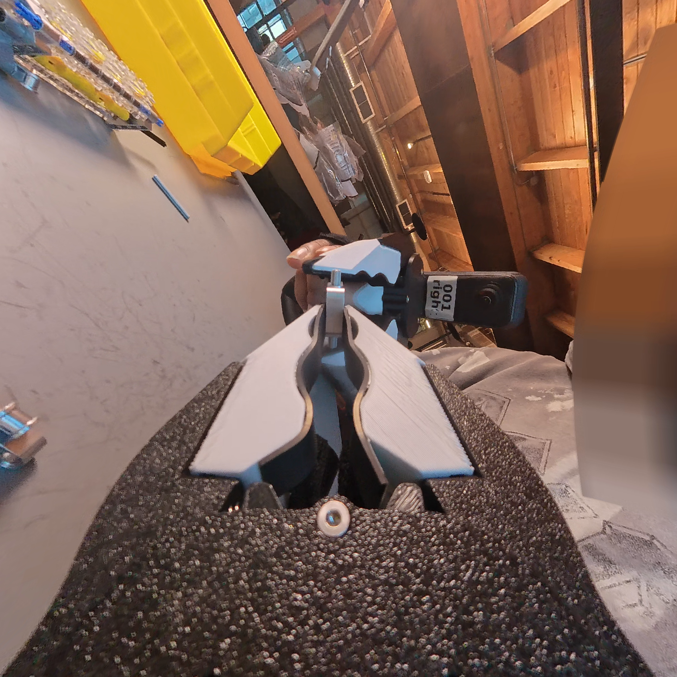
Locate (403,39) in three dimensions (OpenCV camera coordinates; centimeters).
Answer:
(79.5, -367.0, 348.8)

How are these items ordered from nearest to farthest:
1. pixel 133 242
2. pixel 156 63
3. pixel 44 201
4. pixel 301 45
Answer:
pixel 44 201, pixel 133 242, pixel 156 63, pixel 301 45

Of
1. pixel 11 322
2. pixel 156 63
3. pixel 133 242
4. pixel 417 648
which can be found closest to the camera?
pixel 417 648

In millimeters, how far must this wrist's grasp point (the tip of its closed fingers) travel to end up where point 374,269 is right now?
45

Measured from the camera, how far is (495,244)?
159.42 inches

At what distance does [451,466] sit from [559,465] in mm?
256

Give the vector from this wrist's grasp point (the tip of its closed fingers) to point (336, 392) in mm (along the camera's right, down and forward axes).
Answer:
(-3, 101, 301)

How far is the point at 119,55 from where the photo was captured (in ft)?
0.989

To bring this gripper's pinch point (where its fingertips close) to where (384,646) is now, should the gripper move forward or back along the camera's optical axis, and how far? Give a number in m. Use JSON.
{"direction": "back", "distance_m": 0.114}

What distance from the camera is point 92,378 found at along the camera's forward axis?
0.117m

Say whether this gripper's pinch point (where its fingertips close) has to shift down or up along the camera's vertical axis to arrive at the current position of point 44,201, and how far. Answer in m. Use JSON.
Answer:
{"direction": "up", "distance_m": 0.052}

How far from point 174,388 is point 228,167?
1.439 feet

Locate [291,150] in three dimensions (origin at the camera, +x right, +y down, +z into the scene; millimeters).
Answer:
(-98, -391, 589)

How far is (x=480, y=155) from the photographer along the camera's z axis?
349.1 cm

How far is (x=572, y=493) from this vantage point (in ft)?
0.737

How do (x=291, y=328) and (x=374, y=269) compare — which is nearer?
(x=291, y=328)

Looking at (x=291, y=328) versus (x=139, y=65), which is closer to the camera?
(x=291, y=328)

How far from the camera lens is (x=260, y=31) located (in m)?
3.931

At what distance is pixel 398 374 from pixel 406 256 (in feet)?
0.521

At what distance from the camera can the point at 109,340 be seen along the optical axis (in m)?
0.132

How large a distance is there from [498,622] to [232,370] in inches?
3.28

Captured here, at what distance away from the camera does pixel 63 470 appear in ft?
0.307

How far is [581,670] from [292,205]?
0.734m

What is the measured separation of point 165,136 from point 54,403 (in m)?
0.337

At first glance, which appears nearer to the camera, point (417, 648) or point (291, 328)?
point (417, 648)

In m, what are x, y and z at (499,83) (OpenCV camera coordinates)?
(1.752, -2.775, 3.085)

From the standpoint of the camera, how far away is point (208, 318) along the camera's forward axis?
8.57 inches
